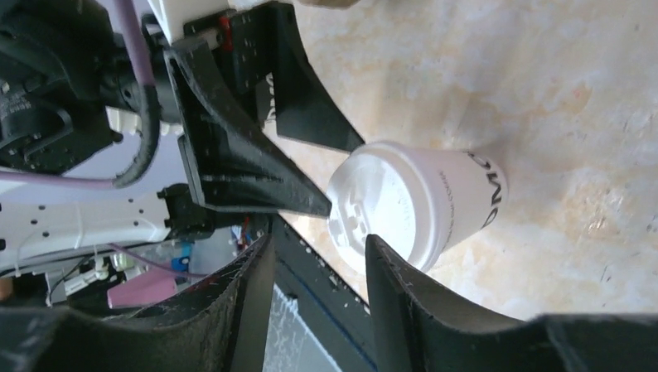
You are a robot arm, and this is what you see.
estimated depth of the spot at pixel (394,60) = 34 centimetres.
distance the spot at pixel (500,168) to the spot at pixel (130,67) = 27 centimetres.
the spot at pixel (410,194) or the spot at pixel (508,141) in front = The spot at pixel (410,194).
